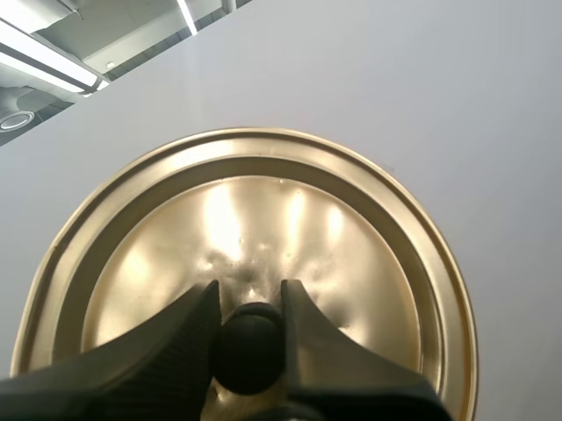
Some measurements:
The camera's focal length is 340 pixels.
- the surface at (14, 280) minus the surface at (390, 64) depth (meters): -0.064
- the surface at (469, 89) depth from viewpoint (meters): 0.318
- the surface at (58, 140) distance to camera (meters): 0.316
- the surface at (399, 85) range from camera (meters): 0.323
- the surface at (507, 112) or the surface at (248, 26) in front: surface at (507, 112)
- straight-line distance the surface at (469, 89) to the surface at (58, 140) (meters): 0.388
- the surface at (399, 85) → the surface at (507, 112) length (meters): 0.100
